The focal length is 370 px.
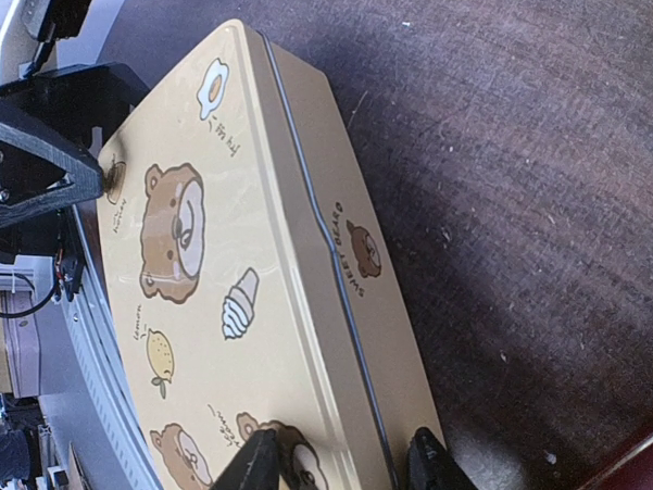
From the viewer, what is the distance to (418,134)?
0.13 metres

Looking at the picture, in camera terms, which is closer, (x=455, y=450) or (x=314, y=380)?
(x=314, y=380)

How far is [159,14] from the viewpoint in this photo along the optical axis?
0.29 meters

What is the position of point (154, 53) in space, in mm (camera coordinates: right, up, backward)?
(-157, 173, -280)

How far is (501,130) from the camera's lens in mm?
109

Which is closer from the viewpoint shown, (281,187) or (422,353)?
(281,187)

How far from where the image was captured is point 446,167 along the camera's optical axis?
0.12 meters

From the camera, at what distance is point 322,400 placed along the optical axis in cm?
8.2

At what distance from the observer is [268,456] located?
0.260 ft

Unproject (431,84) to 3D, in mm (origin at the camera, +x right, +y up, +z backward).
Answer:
(39, 60, -125)

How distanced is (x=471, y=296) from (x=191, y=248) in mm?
92

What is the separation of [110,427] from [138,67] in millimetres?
355

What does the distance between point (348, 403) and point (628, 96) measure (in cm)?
12.4

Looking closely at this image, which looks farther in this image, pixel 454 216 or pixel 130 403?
pixel 130 403

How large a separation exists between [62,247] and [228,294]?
1.330ft

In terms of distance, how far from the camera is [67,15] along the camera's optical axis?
14.4 cm

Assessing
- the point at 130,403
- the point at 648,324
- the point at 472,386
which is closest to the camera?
the point at 648,324

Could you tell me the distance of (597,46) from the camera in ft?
0.29

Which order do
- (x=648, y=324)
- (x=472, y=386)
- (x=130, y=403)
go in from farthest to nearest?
(x=130, y=403) > (x=472, y=386) > (x=648, y=324)

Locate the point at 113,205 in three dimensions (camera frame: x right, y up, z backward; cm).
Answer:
(-10.1, 1.9, -15.4)

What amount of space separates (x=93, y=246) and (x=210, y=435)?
303mm

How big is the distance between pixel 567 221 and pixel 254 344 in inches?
3.88

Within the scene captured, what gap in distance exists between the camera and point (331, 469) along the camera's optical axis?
0.256 ft
